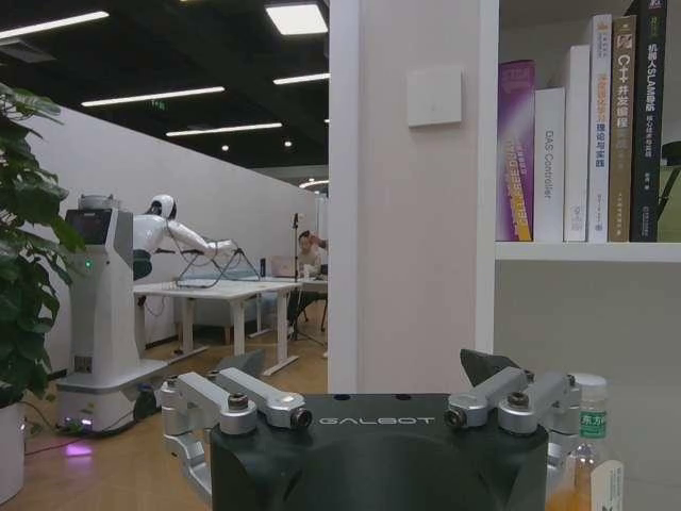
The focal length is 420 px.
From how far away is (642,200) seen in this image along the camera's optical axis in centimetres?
42.5

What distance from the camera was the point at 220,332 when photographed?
463.9cm

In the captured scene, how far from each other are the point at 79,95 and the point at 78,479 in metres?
6.952

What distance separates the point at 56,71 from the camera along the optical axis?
6459 mm

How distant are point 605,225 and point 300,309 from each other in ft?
13.219

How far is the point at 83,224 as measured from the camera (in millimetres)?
2311

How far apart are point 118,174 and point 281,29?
2465mm

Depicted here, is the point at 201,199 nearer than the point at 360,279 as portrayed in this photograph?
No

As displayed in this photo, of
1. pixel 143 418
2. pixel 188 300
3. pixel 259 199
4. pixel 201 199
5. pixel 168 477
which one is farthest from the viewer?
pixel 259 199

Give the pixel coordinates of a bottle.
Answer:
[588, 425]

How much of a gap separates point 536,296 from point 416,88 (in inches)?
14.86

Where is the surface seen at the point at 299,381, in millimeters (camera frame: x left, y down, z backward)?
(314, 963, -3297)

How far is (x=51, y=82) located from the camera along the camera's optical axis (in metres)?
6.586

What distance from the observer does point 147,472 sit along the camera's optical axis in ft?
6.393

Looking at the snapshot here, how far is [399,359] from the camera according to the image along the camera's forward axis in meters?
0.705

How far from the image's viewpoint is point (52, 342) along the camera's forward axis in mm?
3220

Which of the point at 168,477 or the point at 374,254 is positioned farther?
the point at 168,477

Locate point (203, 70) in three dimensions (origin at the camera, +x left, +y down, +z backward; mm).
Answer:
(2038, -2852, -6264)
